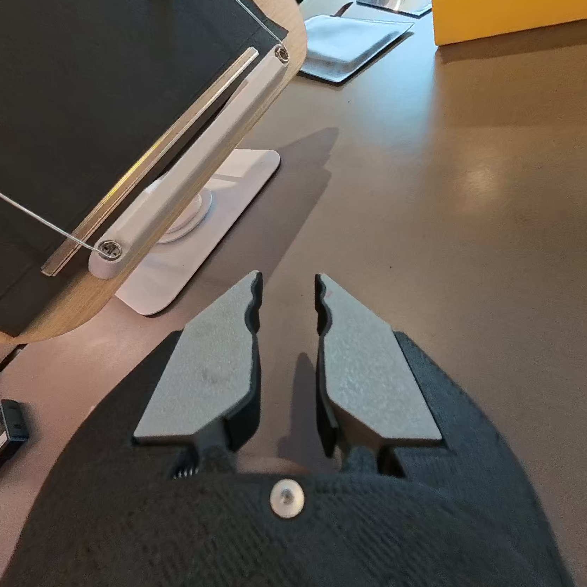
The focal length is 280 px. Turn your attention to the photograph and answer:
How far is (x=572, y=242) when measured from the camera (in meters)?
0.156

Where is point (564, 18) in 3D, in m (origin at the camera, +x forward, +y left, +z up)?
(0.247, -0.226, 0.229)

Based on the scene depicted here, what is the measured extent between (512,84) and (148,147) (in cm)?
28.7

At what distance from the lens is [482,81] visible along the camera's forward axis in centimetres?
25.6

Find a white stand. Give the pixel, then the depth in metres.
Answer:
[201,219], 0.304 metres

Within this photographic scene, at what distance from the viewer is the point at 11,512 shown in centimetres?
20.5

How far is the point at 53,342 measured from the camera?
304 mm

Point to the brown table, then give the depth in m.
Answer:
[464, 219], 0.190 m

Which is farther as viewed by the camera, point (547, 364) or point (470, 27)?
point (470, 27)

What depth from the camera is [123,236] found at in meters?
0.160

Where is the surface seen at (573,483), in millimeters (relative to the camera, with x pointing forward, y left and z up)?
(109, -108, -74)

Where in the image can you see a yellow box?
(522,0)

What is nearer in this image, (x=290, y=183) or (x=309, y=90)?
(x=290, y=183)

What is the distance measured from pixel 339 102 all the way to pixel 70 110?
0.897 ft

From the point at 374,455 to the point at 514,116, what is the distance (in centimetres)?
27.5

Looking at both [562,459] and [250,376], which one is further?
[562,459]

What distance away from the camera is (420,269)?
0.183m

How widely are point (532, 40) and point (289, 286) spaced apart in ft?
1.003

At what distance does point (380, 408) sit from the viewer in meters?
0.069

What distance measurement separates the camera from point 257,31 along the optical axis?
0.744 feet
